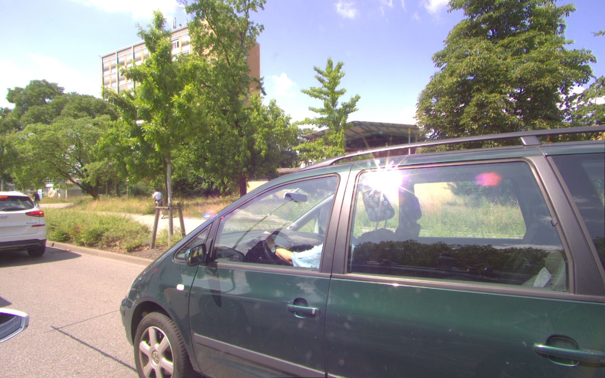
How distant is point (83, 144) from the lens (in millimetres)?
30655

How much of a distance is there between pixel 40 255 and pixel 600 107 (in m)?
24.2

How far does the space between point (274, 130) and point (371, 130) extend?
34.9 m

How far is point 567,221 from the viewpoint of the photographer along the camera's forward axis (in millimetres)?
1137

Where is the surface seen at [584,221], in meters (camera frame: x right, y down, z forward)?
(1.01, 0.09, 1.12)

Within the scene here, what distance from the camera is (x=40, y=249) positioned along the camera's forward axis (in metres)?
7.87

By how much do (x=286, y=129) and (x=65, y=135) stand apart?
77.8 feet

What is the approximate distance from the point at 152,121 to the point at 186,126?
1312 millimetres

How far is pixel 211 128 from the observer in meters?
8.64

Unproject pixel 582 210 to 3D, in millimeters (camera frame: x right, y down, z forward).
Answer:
(995, 53, 1099)

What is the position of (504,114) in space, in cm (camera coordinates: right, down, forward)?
(750, -287, 1152)

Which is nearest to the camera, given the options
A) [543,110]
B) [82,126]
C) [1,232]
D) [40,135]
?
[1,232]

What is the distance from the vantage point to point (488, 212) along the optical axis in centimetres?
132

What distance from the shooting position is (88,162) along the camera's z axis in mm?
30030

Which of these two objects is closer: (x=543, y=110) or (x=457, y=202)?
(x=457, y=202)

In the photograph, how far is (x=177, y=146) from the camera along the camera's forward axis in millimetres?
8300

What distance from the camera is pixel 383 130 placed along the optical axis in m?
46.4

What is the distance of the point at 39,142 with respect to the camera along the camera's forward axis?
24881 mm

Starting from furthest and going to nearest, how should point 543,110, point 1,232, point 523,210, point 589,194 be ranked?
1. point 543,110
2. point 1,232
3. point 523,210
4. point 589,194

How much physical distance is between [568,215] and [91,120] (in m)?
35.6

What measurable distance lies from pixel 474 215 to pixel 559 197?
0.30 m

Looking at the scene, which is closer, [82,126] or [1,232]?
[1,232]

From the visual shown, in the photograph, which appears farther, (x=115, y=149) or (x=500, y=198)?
(x=115, y=149)
